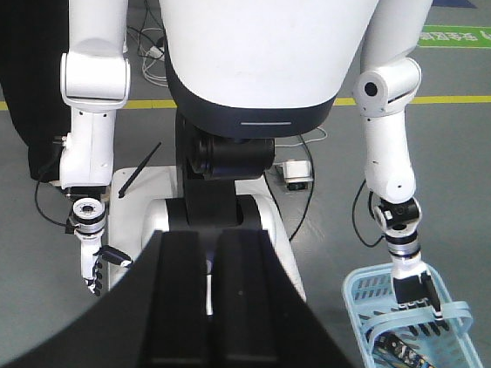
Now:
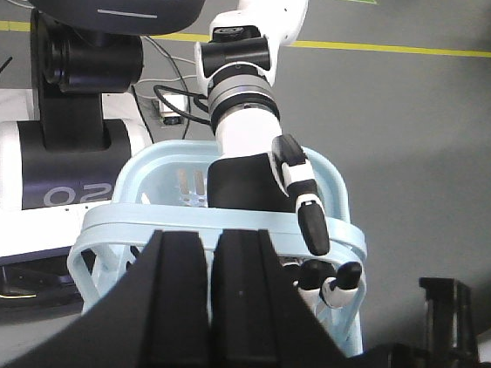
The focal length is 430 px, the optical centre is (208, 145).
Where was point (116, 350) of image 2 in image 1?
on the gripper
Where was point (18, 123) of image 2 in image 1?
[166, 201]
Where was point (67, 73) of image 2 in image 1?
[211, 166]
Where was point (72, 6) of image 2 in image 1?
[221, 121]
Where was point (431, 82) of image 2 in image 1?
out of view
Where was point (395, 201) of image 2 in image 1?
out of view
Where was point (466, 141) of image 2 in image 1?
out of view
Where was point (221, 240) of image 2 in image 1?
on the gripper
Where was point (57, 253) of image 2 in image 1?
hidden
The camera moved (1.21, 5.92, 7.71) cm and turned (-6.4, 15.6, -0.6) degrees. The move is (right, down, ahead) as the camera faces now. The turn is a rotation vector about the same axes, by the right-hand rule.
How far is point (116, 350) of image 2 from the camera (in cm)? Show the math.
In image 1: it moves with the camera, so can't triangulate
Depth ~ 7.0 cm
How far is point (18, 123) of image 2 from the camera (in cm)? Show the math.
In image 1: (166, 201)
Lens distortion: small
Corrected for the turn = (166, 201) rotated by (6.4, -15.6, 0.6) degrees = (42, 153)
Parallax in y = 153 - 123 = 30 px
Pixels from centre = 153 - 145 = 8 px
Depth = (focal length * move down - pixels from centre * move ahead) / parallax = (430 * 5.92 - 8 * 7.71) / 30 = (2545.6 - 61.68) / 30 = 2483.92 / 30 = 82.8 cm
